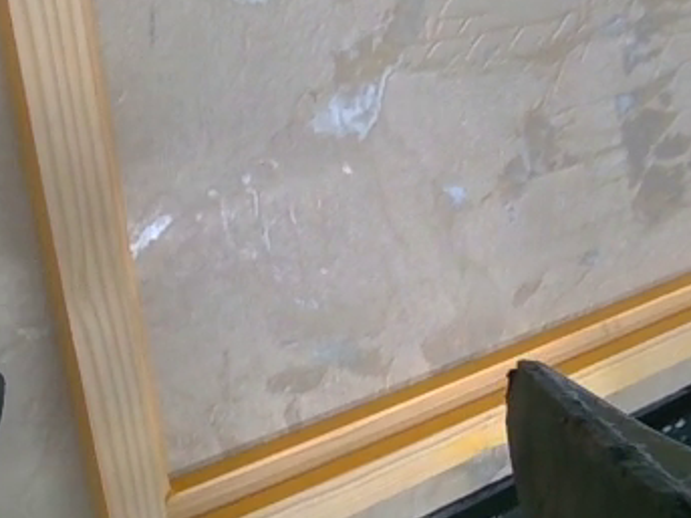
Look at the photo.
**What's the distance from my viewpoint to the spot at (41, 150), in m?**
0.178 m.

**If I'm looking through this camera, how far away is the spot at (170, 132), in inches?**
8.3 in.

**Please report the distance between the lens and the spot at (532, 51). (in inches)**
10.6 in.

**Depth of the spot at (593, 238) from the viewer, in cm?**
30.6 cm.

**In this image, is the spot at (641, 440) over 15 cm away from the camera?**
No.

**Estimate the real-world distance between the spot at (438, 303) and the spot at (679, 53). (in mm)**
127 mm.

